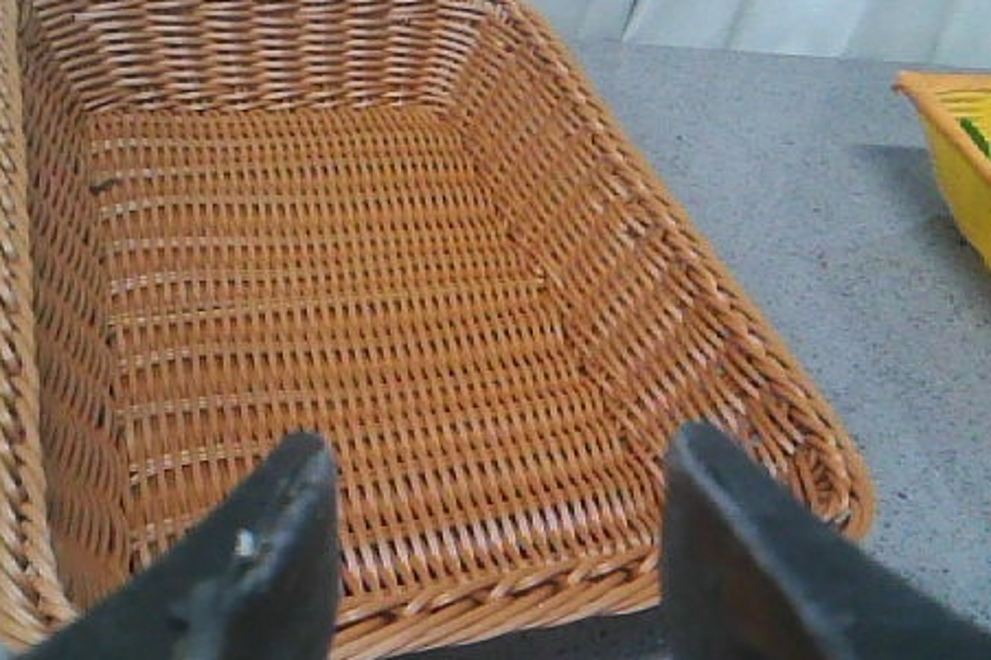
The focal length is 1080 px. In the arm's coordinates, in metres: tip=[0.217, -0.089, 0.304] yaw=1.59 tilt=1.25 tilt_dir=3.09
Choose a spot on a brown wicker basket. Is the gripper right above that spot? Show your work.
Brown wicker basket: at (386, 612)
Spot straight below the gripper: below the picture
Offset right in the picture: about 0.007 m
Offset up in the picture: about 0.072 m
Picture right, in the arm's axes = (cos(yaw), sin(yaw)) = (cos(1.59), sin(1.59)) = (-0.019, 1.000)
Picture up, in the arm's axes = (-sin(yaw), cos(yaw)) = (-1.000, -0.019)
Move = offset right * picture right + offset up * picture up = 0.007 * (-0.019, 1.000) + 0.072 * (-1.000, -0.019) = (-0.072, 0.006) m
Goal = tip + move = (0.217, -0.089) + (-0.072, 0.006) = (0.145, -0.083) m
Length of the move = sqrt((-0.072)^2 + 0.006^2) = 0.072 m
Lined up (within 0.02 m)? 0.072 >= 0.02, so no
